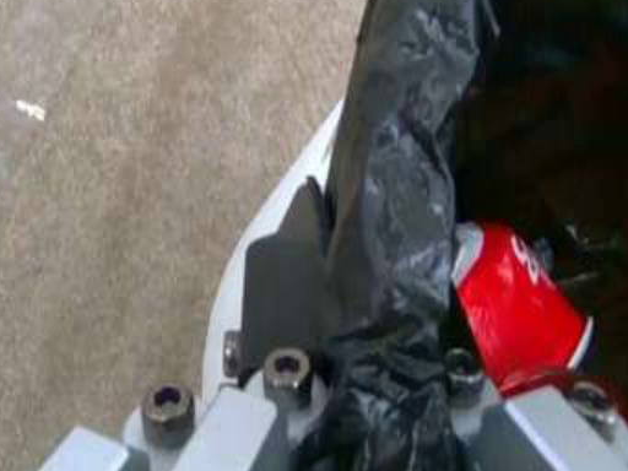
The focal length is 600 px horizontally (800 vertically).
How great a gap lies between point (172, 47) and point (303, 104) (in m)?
0.12

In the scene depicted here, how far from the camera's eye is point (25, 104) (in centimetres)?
42.1

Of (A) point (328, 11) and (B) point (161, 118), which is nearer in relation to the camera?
(B) point (161, 118)

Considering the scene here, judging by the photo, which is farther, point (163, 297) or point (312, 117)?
point (312, 117)

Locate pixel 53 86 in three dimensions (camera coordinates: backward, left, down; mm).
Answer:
(-433, 194, -83)

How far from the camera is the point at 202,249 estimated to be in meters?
0.43

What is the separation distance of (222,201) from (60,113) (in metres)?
0.13

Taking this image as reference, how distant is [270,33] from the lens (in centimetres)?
52.4

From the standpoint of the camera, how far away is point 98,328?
38.9cm

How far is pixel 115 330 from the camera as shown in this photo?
39.3 centimetres

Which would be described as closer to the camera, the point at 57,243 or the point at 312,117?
the point at 57,243

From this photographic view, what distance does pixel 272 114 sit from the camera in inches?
19.54

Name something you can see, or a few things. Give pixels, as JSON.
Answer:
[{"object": "crushed red can", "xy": [516, 303]}]

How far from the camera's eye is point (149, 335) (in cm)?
40.0

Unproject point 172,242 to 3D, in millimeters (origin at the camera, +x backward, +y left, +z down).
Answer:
(-428, 103, 3)

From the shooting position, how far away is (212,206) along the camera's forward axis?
44.8 cm

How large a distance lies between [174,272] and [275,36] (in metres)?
0.19

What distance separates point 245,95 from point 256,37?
4.9 centimetres
